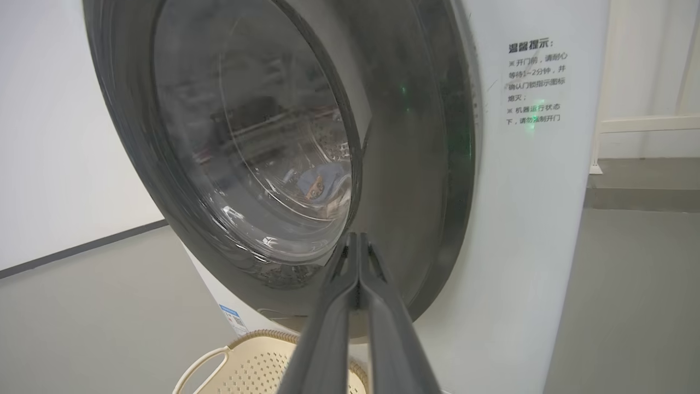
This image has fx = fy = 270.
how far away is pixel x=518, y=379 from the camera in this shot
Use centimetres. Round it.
Approximately 24 centimetres.

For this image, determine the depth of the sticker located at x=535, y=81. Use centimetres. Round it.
14 centimetres from the camera.

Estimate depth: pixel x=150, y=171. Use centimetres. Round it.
That's 37 centimetres.

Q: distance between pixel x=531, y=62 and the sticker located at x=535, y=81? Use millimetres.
~10 millimetres

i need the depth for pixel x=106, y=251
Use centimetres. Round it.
Its depth is about 129 centimetres.

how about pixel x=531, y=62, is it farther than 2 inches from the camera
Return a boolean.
True

